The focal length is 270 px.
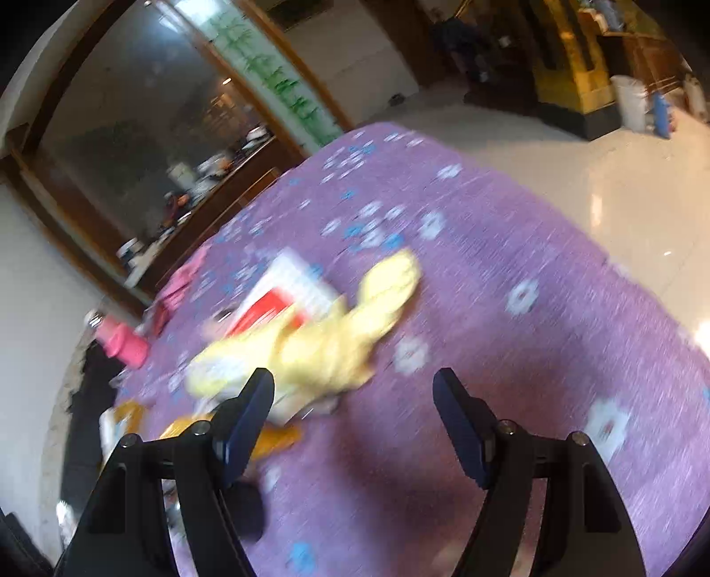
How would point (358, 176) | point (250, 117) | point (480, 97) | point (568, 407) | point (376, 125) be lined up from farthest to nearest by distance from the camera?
point (480, 97)
point (250, 117)
point (376, 125)
point (358, 176)
point (568, 407)

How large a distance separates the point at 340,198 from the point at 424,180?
5.42 inches

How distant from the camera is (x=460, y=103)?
2.30 m

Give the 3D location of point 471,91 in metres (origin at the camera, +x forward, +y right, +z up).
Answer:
(2.132, 1.291, 2.280)

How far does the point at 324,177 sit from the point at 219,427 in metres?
0.47

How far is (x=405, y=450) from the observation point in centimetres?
12.4

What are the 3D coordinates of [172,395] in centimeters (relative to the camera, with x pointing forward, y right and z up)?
(31.1, -26.0, -13.7)

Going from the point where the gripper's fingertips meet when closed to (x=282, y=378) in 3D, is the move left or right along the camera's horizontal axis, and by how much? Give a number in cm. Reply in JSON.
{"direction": "left", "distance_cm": 3.8}

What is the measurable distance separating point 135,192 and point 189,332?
134.1 centimetres

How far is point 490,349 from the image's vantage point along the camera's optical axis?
131mm

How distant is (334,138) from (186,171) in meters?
0.79

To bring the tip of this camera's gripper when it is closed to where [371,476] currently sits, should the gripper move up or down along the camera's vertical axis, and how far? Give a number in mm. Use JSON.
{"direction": "down", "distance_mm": 58}

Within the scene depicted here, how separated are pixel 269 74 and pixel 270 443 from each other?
4.517ft

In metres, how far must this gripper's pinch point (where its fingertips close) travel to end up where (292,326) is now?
0.04

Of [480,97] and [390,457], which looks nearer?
[390,457]

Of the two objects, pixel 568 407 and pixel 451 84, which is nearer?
pixel 568 407

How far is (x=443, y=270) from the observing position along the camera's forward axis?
18.1 cm

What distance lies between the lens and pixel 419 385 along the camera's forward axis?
0.14m

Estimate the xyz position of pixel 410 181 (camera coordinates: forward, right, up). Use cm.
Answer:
(27.6, 6.2, 13.0)

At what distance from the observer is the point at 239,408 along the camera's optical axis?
0.08 meters

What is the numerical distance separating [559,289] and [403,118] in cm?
356.0

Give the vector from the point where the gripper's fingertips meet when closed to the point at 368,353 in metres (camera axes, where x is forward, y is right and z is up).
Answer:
(0.046, 0.009, 0.001)

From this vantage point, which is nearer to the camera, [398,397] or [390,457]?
[390,457]

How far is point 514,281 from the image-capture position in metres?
0.14

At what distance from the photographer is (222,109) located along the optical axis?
0.95 m

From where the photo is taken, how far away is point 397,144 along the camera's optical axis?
14.43 inches

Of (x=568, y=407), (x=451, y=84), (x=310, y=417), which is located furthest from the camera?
(x=451, y=84)
